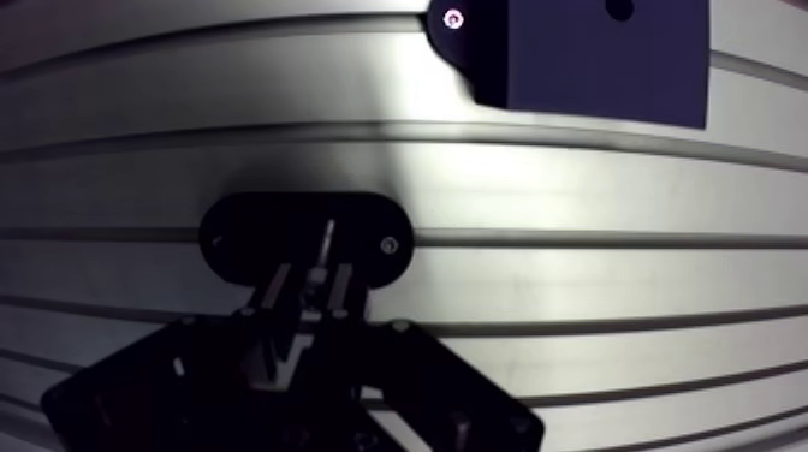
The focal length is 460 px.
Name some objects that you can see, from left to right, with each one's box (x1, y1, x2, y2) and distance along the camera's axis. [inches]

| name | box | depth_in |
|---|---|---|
| black oval plate | [198, 192, 414, 289] | 8.2 |
| dark purple bracket | [427, 0, 709, 129] | 4.9 |

